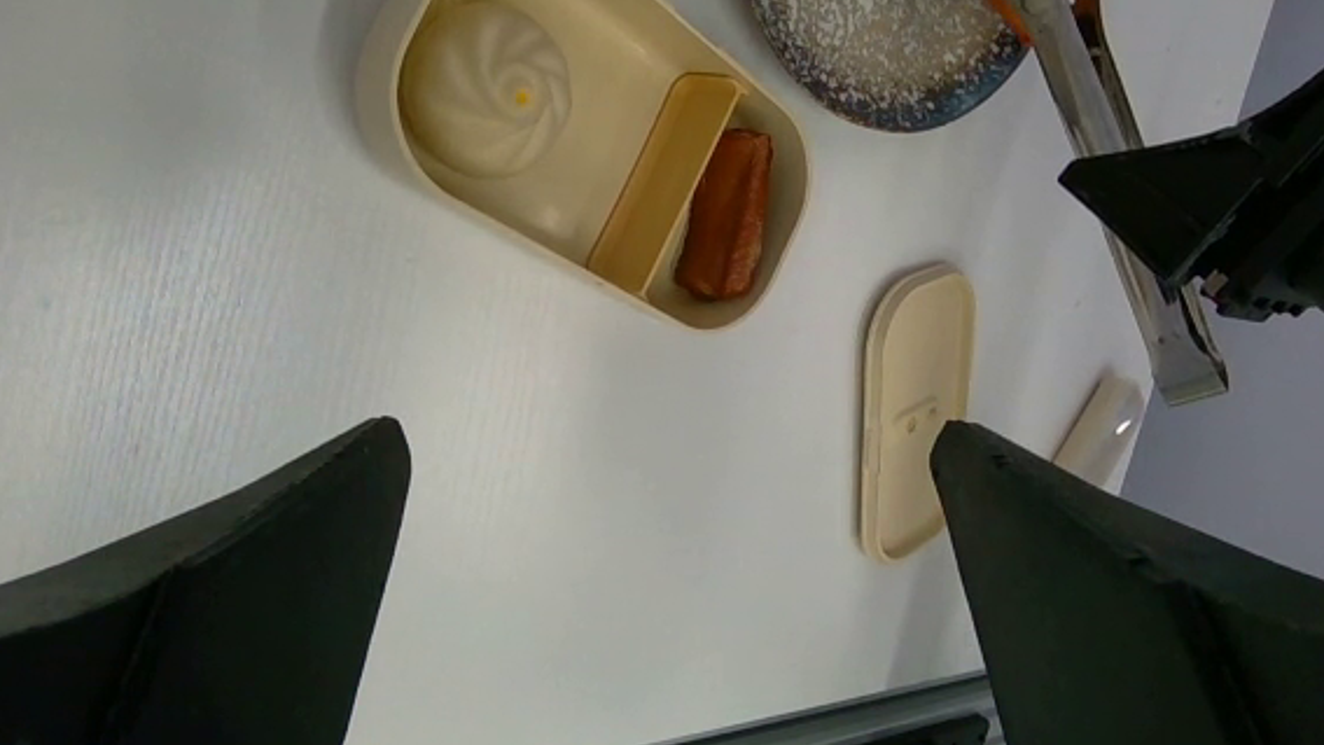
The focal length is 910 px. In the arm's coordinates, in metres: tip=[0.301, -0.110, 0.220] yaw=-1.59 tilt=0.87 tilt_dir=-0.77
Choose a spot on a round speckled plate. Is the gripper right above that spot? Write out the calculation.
Round speckled plate: pixel (900, 61)
Where the gripper would land: (285, 243)
Error right in the image ≈ 0.303 m
Error up in the image ≈ 0.064 m
Image right, in the arm's axes = (cos(yaw), sin(yaw)) = (cos(-1.59), sin(-1.59)) = (-0.019, -1.000)
Image up, in the arm's axes = (-sin(yaw), cos(yaw)) = (1.000, -0.019)
Move = error right × image right + error up × image up = 0.303 × (-0.019, -1.000) + 0.064 × (1.000, -0.019) = (0.058, -0.304) m
New position = tip + move = (0.301, -0.110) + (0.058, -0.304) = (0.359, -0.414) m
Distance to move = √(0.058² + (-0.304)²) = 0.309 m
Lined up (within 0.02 m)? 0.309 ≥ 0.02, so no
